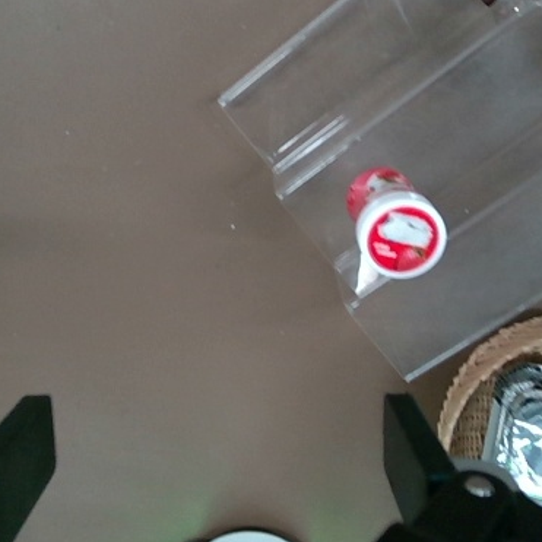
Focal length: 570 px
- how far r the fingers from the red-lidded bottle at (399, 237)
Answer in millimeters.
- Estimated at 224 mm.
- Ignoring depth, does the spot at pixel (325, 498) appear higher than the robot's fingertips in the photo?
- No.
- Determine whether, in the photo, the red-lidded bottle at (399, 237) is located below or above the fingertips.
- The red-lidded bottle at (399, 237) appears above the fingertips in the photo.
